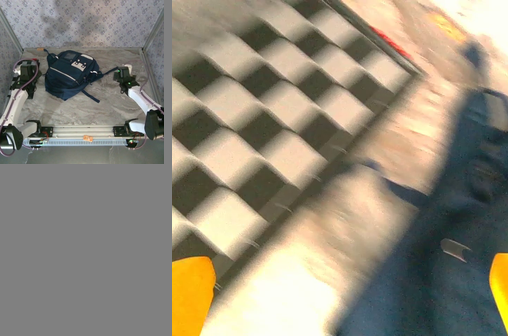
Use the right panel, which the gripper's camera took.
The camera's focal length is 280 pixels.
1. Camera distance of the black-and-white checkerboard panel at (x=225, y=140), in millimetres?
Roughly 243 mm.
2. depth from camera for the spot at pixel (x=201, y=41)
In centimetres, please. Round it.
The spot at pixel (x=201, y=41) sits about 27 cm away.
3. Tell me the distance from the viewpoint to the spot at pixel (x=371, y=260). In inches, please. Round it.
It's roughly 11 in from the lens.
